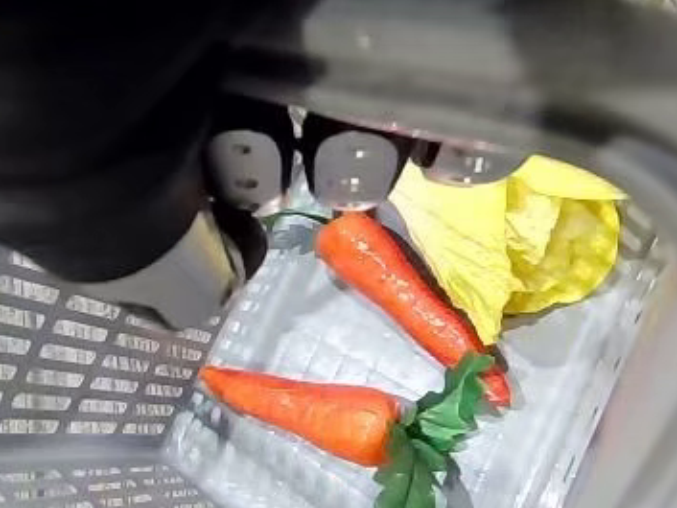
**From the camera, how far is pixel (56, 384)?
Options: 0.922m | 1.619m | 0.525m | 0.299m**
0.299m

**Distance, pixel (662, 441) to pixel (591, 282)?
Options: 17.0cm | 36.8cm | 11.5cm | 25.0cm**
25.0cm

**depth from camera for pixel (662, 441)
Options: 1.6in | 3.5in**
3.5in

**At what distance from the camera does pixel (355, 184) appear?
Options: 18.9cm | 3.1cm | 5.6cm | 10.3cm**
10.3cm

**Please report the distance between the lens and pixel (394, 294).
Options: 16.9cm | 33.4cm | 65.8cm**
33.4cm

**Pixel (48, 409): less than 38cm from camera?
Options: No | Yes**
Yes

